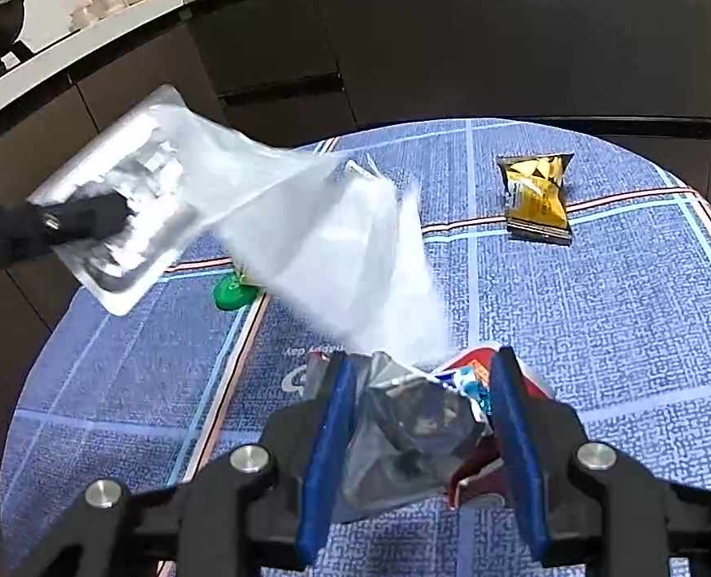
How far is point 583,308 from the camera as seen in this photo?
0.855 ft

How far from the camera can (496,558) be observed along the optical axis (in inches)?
7.01

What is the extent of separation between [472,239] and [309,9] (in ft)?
2.347

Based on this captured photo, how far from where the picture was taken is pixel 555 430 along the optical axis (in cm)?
9.0

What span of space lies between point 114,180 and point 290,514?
189mm

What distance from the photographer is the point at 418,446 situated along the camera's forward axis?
111 mm

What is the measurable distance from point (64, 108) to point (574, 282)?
0.910 meters

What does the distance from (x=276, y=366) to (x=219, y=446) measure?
6.3 centimetres

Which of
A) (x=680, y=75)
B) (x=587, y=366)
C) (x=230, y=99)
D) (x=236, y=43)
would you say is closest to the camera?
(x=587, y=366)

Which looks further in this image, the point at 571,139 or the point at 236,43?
the point at 236,43

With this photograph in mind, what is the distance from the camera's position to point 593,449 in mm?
79

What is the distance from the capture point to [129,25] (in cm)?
84.6

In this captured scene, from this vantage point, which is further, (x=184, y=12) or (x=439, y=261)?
(x=184, y=12)

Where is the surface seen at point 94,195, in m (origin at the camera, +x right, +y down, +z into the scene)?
(-0.119, -0.038, 0.202)

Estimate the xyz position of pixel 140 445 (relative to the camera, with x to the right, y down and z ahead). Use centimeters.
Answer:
(-13.8, 10.1, 28.8)

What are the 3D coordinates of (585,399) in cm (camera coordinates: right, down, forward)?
(10.8, 5.6, 21.8)

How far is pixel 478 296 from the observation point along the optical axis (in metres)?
0.295

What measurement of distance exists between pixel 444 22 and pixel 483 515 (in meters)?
0.771

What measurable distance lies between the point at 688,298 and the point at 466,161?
0.236 metres

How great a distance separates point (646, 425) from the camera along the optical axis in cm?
19.2

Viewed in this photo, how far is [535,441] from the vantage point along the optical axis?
8.7cm

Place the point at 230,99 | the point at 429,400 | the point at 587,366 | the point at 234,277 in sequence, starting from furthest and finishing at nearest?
the point at 230,99 > the point at 234,277 > the point at 587,366 > the point at 429,400

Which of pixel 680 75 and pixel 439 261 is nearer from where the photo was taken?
pixel 439 261
